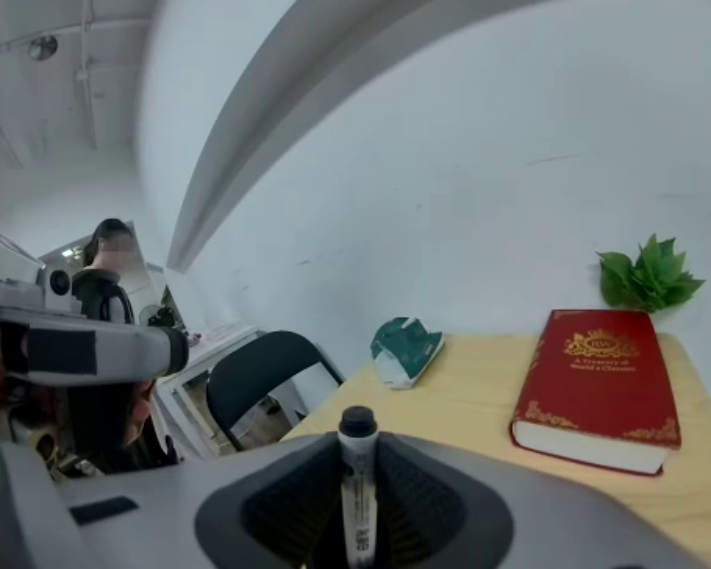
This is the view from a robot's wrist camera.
How far back from the lens is the spot at pixel (186, 349)? Roughly is fine. Tell me briefly. Answer: It's roughly 4 inches from the lens.
how far away is the spot at pixel (463, 210) from the camera in this shot
Roughly is fine. Tell me briefly. Answer: I'd say 17 inches.
Depth ordering question: the spot at pixel (317, 219) in front of the spot at pixel (210, 196) relative to the camera? Return a boolean. Answer: true
Estimate how far from the lens the spot at pixel (342, 264) is. Roughly is fine. Tell me briefly. Answer: It's about 27 inches away.
